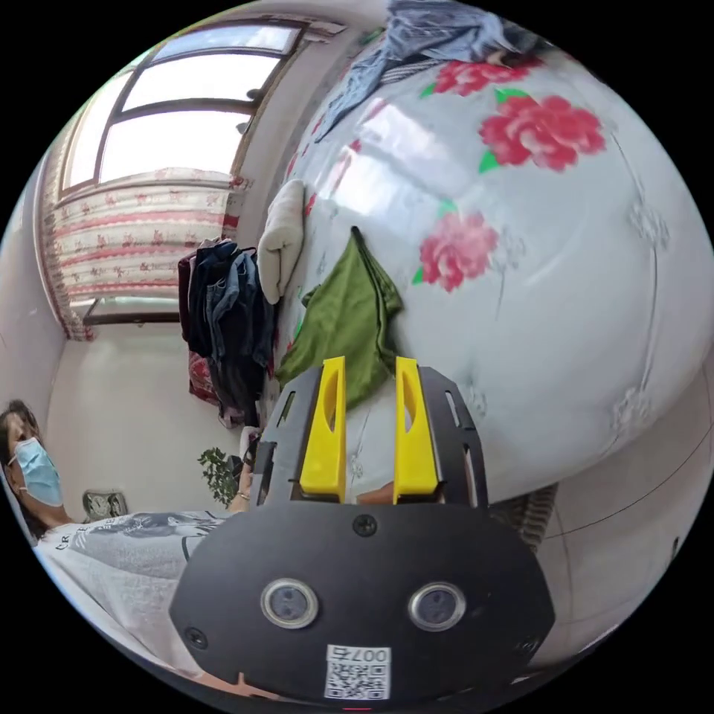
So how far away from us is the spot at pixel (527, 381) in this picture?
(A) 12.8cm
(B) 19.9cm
A
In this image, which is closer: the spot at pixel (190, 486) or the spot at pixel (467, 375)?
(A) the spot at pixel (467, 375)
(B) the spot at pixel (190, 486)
A
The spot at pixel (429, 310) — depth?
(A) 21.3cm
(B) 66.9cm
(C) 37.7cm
A
